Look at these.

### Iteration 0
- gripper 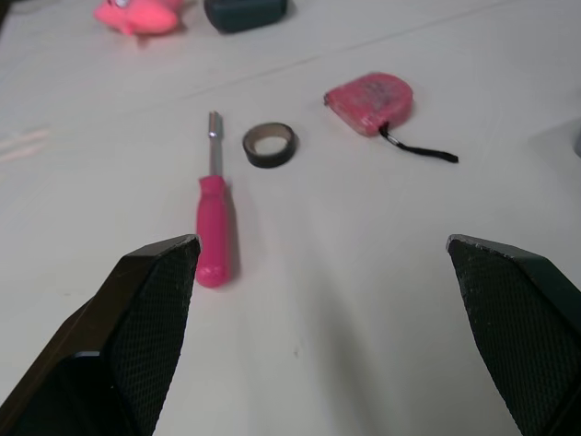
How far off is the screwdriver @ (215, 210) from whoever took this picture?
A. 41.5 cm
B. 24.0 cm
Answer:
B

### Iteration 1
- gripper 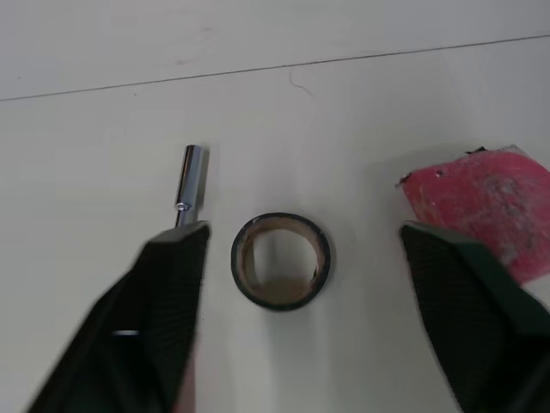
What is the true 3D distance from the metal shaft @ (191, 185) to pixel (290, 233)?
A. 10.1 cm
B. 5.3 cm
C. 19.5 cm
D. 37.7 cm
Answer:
B

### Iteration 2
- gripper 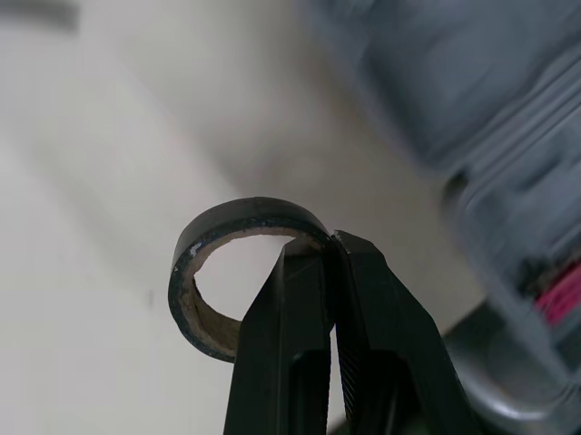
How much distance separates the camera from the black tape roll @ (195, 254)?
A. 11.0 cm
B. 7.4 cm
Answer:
B
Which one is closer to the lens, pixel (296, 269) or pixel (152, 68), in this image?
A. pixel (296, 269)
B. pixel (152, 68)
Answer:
A
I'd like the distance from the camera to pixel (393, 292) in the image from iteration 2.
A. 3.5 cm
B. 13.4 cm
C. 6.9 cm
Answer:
C
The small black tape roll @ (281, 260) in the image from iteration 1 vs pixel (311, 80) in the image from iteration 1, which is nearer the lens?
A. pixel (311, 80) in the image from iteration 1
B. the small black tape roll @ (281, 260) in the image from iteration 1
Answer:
B
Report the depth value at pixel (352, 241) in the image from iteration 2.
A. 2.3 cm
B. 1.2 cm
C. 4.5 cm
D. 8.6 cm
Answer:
D
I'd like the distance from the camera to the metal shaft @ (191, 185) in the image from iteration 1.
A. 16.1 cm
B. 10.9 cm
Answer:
A
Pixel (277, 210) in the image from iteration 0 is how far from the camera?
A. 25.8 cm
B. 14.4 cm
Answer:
A
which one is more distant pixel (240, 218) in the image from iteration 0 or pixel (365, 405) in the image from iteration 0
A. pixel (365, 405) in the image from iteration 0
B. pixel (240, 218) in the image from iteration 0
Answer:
B
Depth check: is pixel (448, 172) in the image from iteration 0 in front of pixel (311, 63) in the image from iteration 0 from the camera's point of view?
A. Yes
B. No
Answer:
A
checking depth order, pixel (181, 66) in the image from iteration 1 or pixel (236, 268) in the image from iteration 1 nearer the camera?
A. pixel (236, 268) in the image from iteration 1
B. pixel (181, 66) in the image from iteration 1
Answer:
A
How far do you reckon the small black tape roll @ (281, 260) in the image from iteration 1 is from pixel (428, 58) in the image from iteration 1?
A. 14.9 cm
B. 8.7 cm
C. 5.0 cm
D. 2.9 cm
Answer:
A
